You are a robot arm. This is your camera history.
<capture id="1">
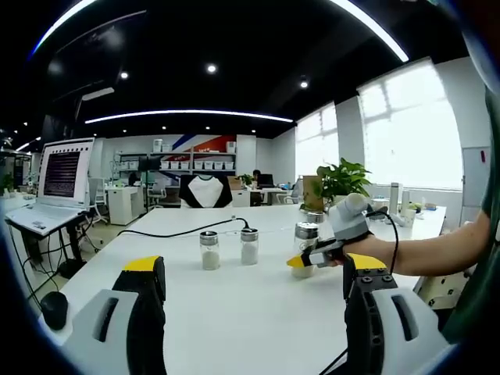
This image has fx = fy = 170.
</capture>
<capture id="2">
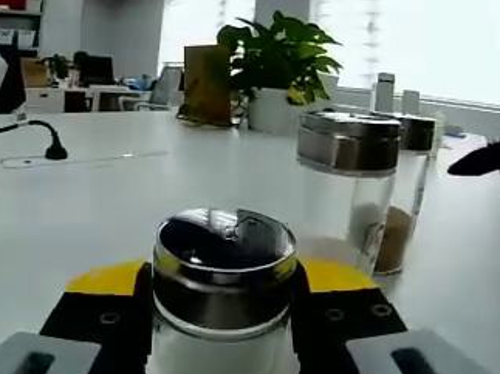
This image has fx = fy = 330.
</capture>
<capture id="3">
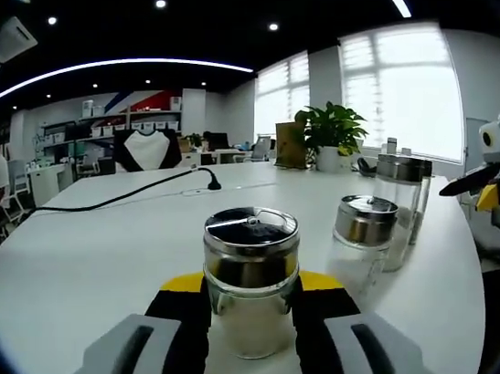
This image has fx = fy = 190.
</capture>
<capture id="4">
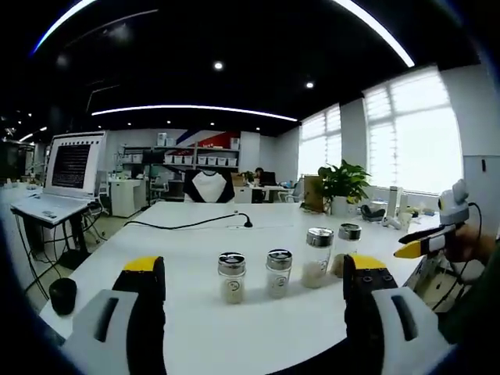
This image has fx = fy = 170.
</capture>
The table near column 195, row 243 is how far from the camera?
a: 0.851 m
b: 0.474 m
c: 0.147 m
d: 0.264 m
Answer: b
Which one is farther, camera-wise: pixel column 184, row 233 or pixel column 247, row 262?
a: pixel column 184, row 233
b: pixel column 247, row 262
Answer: a
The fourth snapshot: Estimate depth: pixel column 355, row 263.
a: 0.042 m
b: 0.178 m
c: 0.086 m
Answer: c
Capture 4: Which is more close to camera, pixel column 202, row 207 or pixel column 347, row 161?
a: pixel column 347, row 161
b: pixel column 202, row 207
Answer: b
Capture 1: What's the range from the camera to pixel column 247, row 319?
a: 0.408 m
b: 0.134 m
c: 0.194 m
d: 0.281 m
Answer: c
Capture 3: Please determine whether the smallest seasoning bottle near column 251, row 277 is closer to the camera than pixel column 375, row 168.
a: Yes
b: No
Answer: a
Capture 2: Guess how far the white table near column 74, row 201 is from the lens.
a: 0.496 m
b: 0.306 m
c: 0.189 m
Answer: b
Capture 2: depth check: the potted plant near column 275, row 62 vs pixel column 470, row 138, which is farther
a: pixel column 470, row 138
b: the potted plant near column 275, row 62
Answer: a
